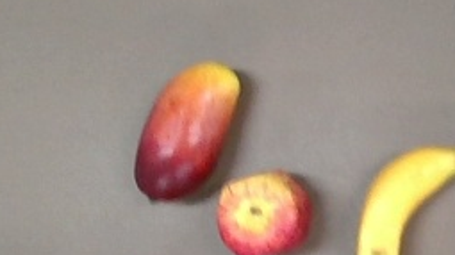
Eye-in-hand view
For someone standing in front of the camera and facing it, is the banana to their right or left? left
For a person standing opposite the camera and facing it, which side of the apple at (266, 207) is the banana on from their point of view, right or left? left
